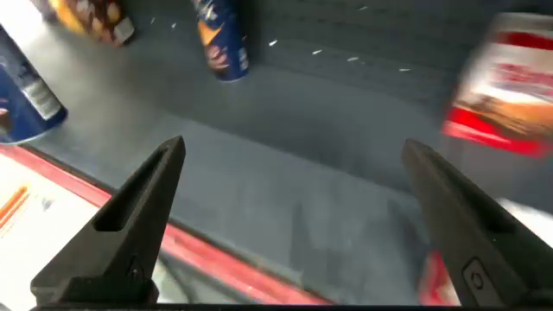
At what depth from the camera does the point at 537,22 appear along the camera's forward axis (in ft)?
0.840

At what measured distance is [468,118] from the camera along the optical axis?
34.1 cm

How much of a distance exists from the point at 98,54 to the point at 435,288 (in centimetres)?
65.4

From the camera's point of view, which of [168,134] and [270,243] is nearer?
[270,243]

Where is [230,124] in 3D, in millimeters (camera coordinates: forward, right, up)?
(420, -66, 45)

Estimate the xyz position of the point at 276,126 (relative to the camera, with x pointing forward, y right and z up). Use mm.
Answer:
(408, 2, 42)

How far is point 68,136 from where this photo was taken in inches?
16.91

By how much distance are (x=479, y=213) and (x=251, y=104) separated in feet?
1.242

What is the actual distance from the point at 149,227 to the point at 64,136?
0.447 metres

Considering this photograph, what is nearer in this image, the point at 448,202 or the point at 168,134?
the point at 448,202

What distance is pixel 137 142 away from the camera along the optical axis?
1.357 ft

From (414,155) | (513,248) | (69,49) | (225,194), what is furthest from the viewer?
(69,49)

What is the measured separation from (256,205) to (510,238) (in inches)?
11.33

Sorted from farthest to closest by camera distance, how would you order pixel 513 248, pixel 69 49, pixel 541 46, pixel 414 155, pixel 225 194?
pixel 69 49, pixel 225 194, pixel 541 46, pixel 414 155, pixel 513 248

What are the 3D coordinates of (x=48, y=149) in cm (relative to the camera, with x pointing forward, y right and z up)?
(42.2, -34.1, 1.0)

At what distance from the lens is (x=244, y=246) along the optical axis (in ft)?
1.048

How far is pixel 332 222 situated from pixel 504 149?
0.240 m

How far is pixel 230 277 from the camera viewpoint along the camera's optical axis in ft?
1.035

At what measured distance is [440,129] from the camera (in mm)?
376

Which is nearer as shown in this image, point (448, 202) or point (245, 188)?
point (448, 202)

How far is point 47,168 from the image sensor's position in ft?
1.296

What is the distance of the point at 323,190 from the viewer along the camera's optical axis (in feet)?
1.135

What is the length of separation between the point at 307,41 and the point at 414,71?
0.157 metres
